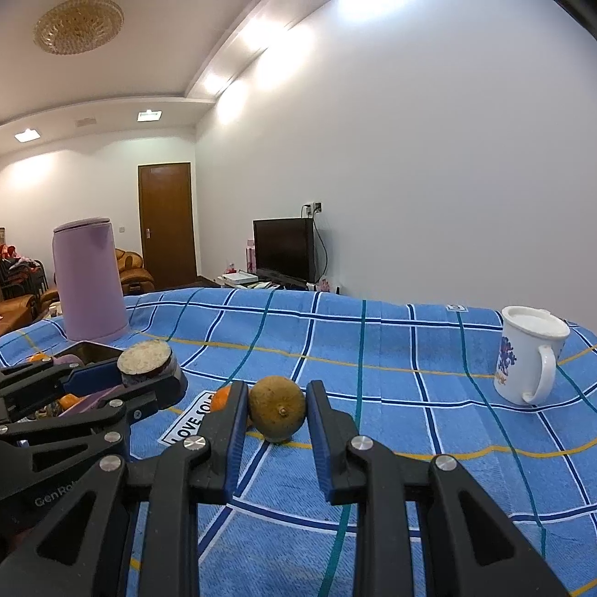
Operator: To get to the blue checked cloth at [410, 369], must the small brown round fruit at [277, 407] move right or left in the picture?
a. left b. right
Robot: b.
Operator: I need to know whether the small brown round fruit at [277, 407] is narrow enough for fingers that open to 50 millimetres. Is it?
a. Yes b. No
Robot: a.
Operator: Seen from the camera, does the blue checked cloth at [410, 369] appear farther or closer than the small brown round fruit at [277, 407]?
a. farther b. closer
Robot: a.
